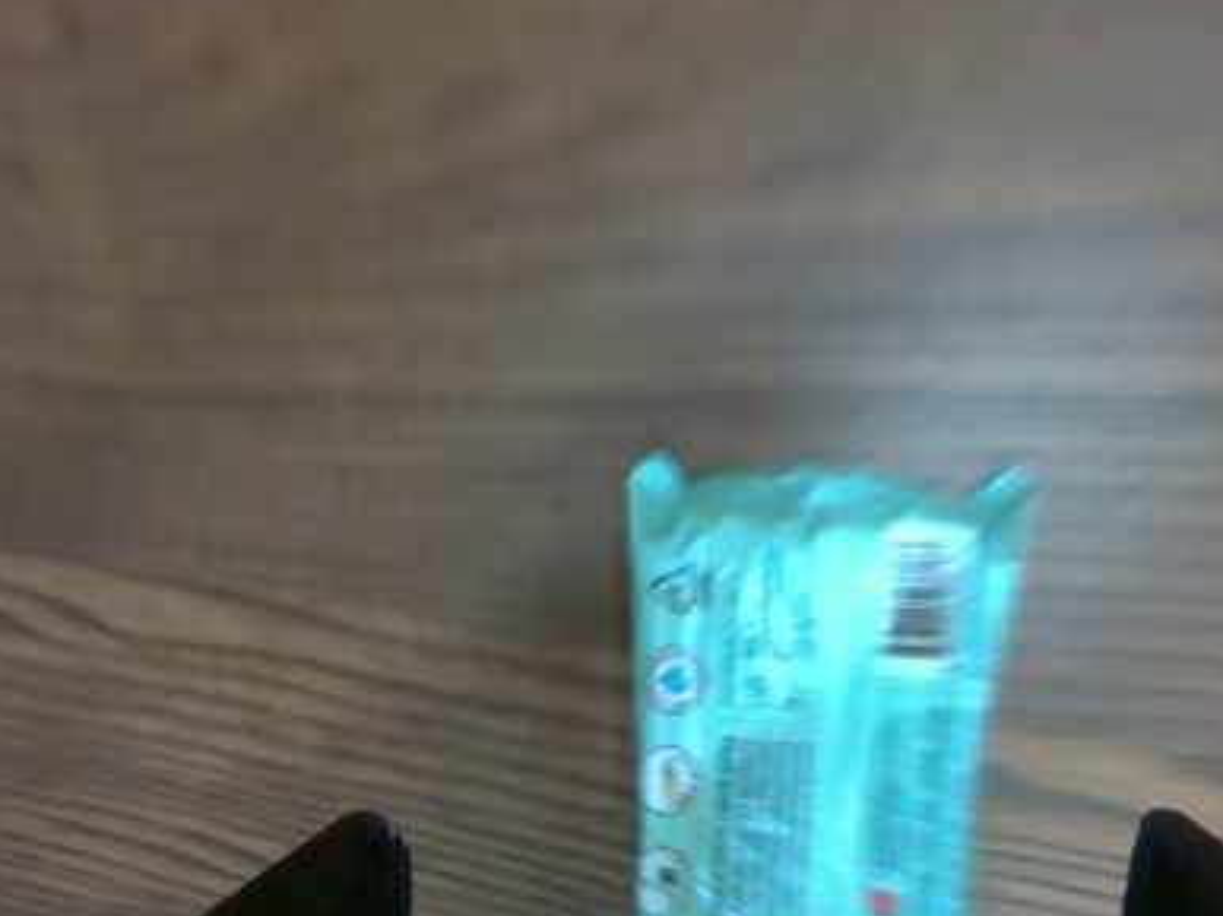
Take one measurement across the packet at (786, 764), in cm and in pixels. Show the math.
Actual span ≈ 6.5 cm
Edge pixels: (638, 763), (977, 767)
Apparent span = √((977 − 638)² + (767 − 763)²) = 339 px
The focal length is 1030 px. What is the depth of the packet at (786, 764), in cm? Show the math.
Depth = focal length × actual span ÷ apparent span = 1030 × 6.5 ÷ 339 = 19.7 cm
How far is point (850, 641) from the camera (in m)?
0.202
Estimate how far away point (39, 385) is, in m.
0.226
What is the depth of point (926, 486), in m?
0.221
